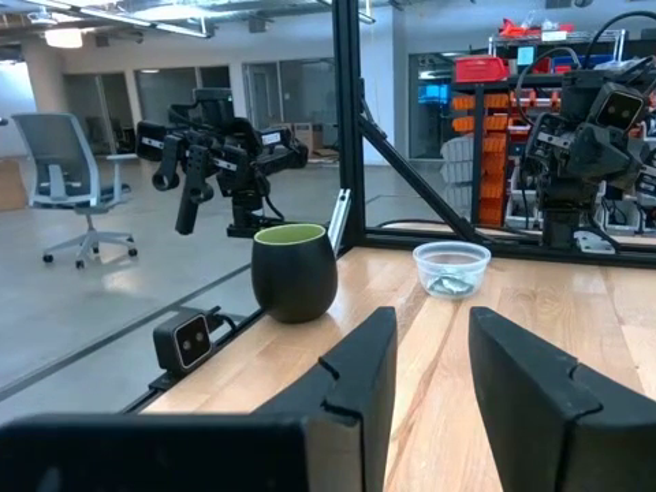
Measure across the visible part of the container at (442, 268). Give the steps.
True span ~ 8.8 cm
Edges: (418, 270), (484, 270)
Span in pixels = 484 - 418 = 66 px
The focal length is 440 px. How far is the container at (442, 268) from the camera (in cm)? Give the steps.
Depth = focal length * true span / span in pixels = 440 * 8.8 / 66 = 58.7 cm
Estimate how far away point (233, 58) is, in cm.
534.0
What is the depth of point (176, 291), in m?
2.833
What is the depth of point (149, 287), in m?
2.889
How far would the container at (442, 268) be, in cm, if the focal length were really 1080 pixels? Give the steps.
Depth = focal length * true span / span in pixels = 1080 * 8.8 / 66 = 144.0 cm
